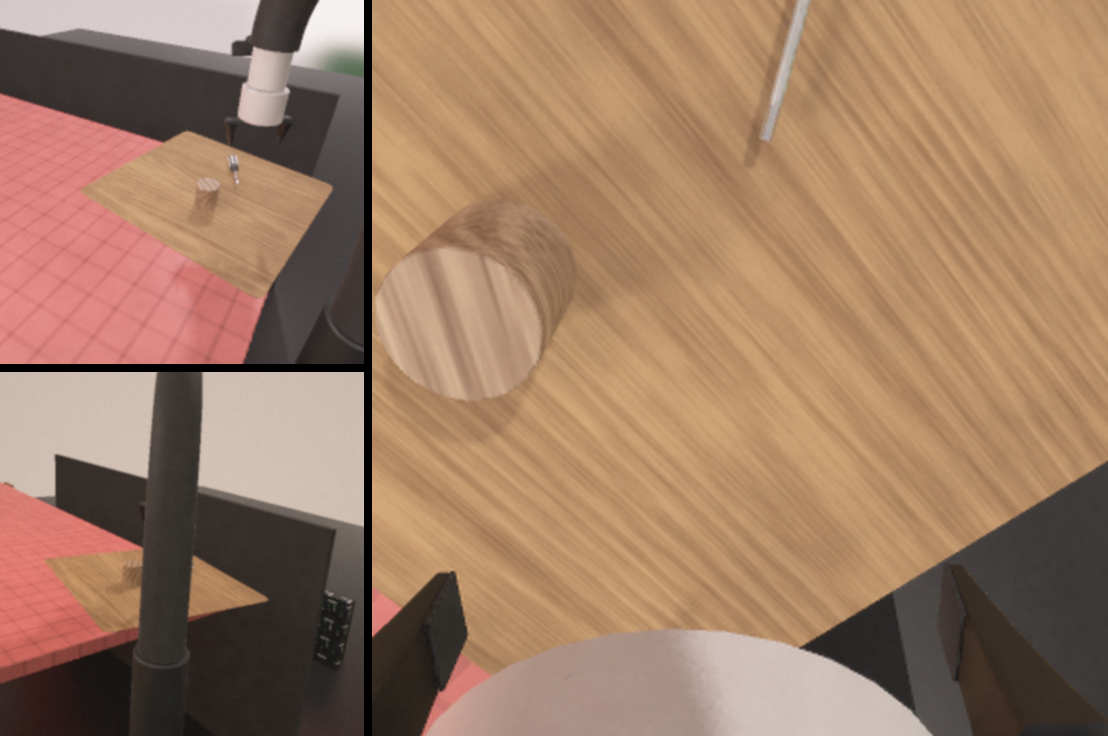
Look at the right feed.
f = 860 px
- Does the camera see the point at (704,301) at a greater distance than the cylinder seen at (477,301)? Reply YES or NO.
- YES
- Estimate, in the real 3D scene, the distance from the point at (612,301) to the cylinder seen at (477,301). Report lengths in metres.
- 0.060 metres
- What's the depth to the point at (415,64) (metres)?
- 0.257 metres
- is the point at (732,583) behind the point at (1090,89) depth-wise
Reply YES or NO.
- YES
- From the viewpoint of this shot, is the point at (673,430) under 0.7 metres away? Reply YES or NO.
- YES
